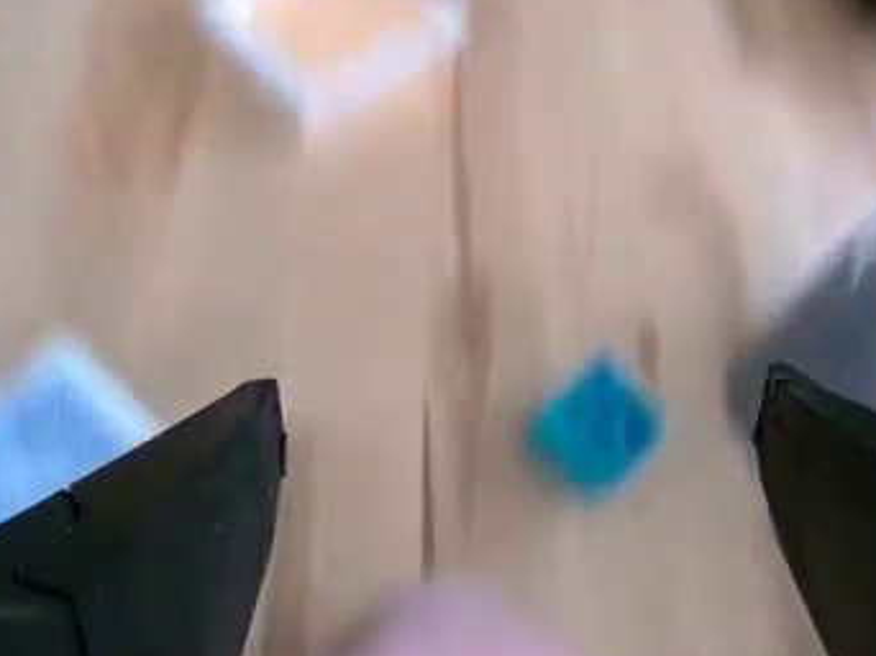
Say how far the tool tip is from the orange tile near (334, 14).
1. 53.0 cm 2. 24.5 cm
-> 2. 24.5 cm
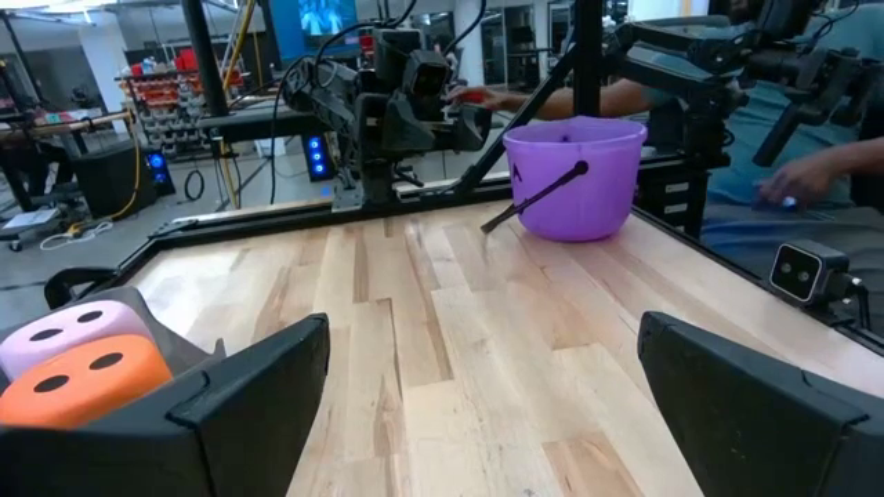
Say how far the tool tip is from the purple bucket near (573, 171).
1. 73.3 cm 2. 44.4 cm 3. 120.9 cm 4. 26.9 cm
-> 2. 44.4 cm
